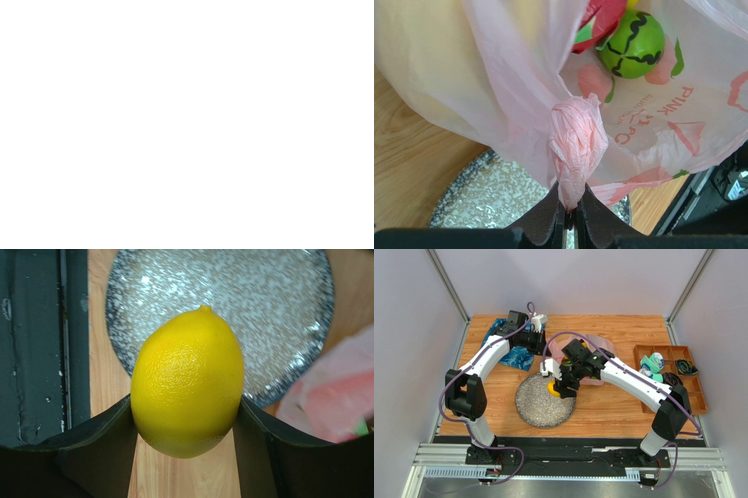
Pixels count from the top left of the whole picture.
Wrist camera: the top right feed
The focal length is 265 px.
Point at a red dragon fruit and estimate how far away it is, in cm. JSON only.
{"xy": [598, 21], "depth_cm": 25.9}
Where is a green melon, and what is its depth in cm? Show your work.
Position in the image: (638, 43)
Endpoints: (616, 31), (656, 64)
Span in pixels = sqrt((656 - 616)**2 + (64 - 31)**2) = 52 px
Actual span ~ 6.2 cm
Depth = focal length * actual span / span in pixels = 265 * 6.2 / 52 = 31.6 cm
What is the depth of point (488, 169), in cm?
28.3
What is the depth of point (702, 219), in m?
0.216
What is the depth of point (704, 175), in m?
0.526
